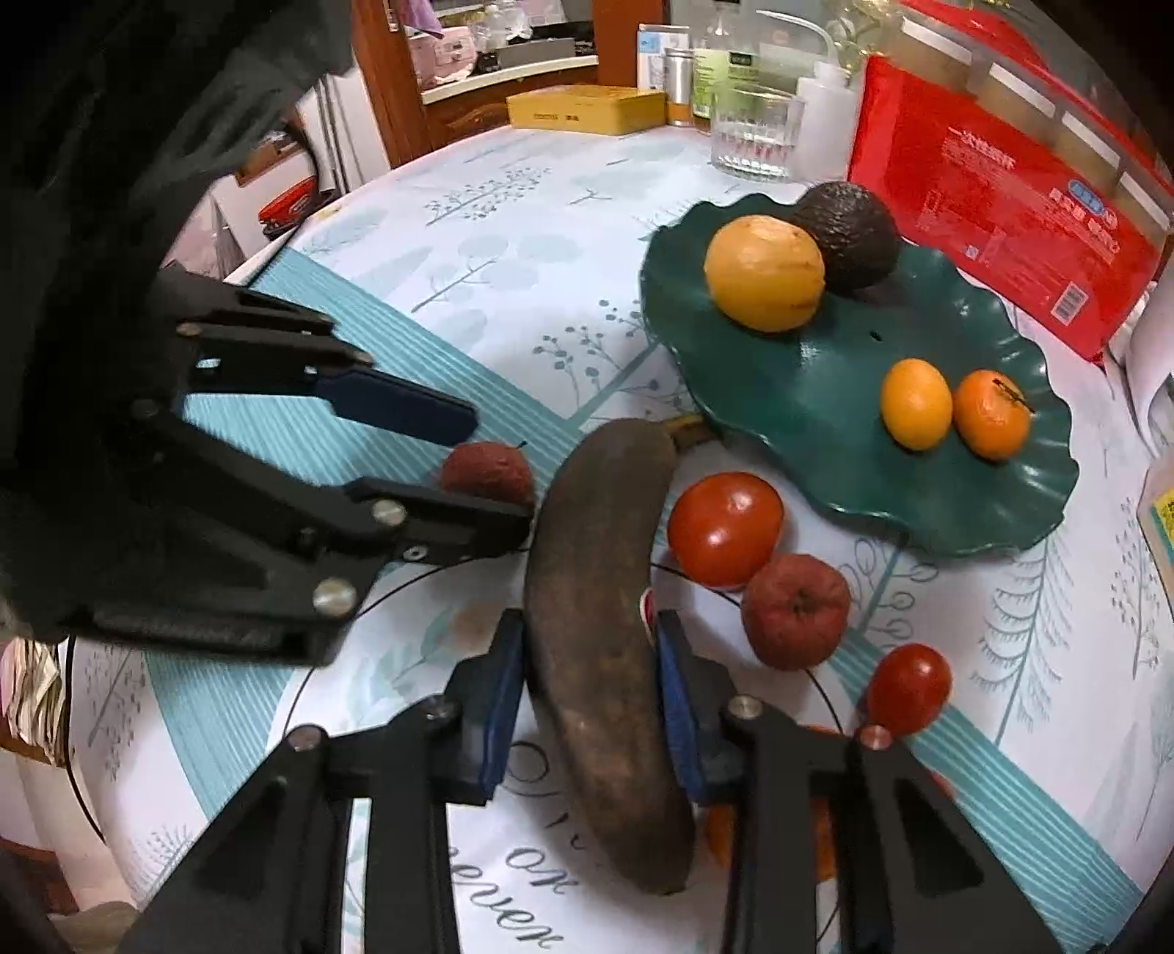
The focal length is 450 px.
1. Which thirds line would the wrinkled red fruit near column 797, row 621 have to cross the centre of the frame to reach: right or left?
Left.
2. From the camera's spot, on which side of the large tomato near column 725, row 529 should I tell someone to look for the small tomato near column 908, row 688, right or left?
Right.
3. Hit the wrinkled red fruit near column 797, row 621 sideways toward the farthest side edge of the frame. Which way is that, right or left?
Left.
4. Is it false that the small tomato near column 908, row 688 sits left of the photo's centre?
Yes.
